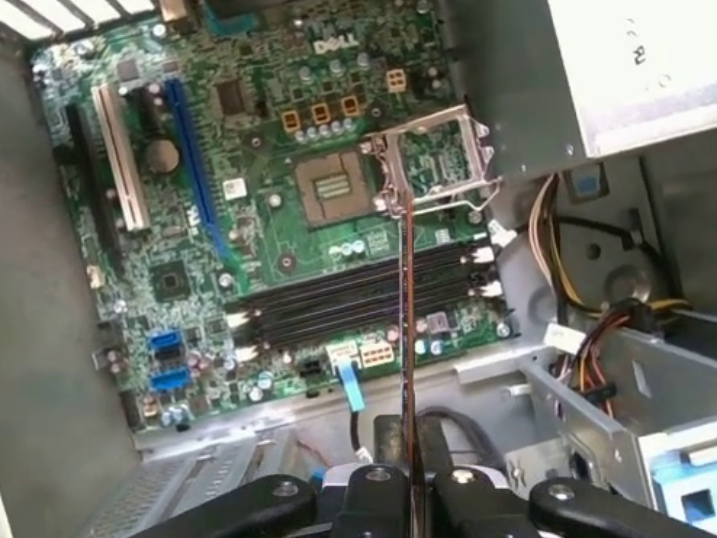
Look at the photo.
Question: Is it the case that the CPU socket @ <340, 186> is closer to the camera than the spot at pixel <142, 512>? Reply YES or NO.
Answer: NO

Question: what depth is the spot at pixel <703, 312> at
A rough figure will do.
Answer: 32 cm

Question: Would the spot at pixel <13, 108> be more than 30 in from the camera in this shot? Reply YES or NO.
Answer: NO

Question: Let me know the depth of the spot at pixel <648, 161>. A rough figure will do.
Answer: 36 cm

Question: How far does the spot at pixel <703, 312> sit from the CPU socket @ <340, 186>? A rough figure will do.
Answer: 22 cm

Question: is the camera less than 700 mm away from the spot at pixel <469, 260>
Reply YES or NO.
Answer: YES

